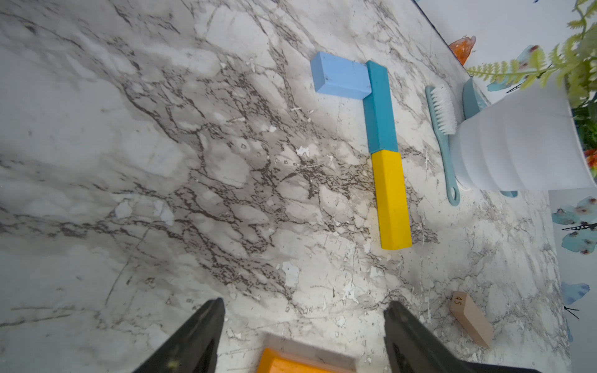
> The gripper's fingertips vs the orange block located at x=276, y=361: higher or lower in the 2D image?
higher
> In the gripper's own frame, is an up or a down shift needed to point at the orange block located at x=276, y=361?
down
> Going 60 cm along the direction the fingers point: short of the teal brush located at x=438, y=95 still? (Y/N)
N
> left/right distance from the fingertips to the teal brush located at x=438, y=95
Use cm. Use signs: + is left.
-19.0
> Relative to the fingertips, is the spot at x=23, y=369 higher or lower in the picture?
lower
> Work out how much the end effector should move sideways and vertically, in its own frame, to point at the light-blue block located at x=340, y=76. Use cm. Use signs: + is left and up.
[-3.6, 8.8]
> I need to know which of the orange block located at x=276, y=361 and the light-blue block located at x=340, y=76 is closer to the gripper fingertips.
orange block
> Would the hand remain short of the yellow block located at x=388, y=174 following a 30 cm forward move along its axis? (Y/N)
N
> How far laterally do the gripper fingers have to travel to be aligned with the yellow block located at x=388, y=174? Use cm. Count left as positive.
-8.5
